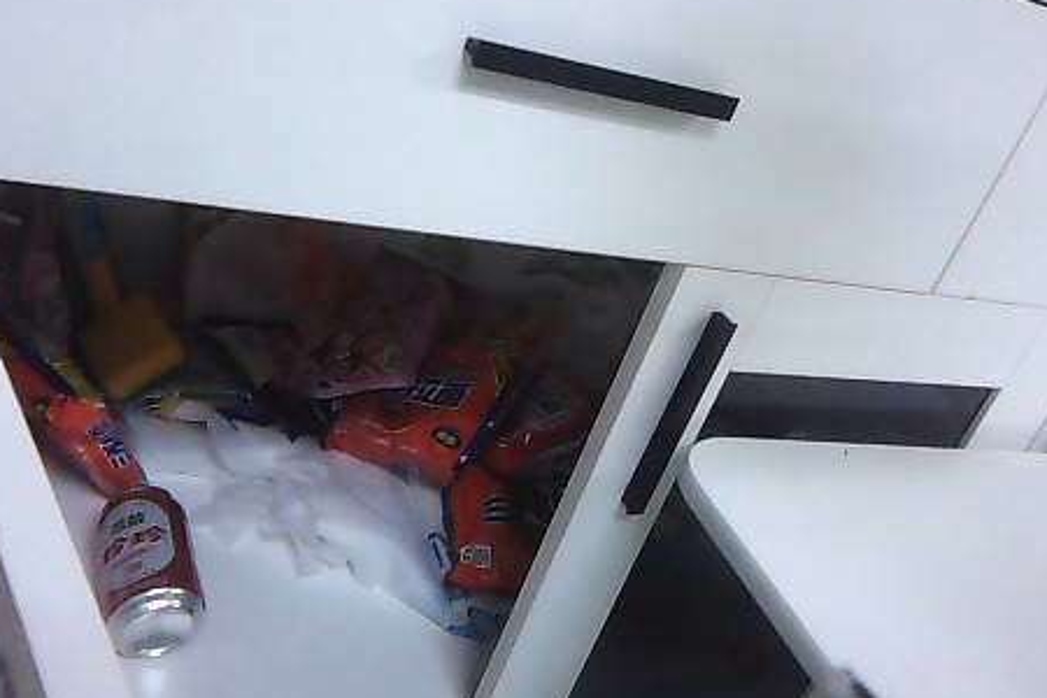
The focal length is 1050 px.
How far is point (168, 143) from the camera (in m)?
0.445
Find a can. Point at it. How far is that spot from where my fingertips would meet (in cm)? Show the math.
Where the fingertips would meet: pixel (412, 688), depth ≈ 9.5 cm
Can: pixel (152, 601), depth ≈ 70.9 cm
Ahead = object depth − fingertip depth = 70.9 − 9.5 = 61.4 cm
Right of the fingertips ≈ -23.4 cm
Down from the fingertips ≈ 18.7 cm
Distance = √(ahead² + right² + down²) = √(61.4² + (-23.4)² + 18.7²) = 68.3 cm
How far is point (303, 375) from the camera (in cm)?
99.4
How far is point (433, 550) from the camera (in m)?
0.878
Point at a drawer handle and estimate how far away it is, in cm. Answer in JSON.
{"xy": [487, 54], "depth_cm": 46.2}
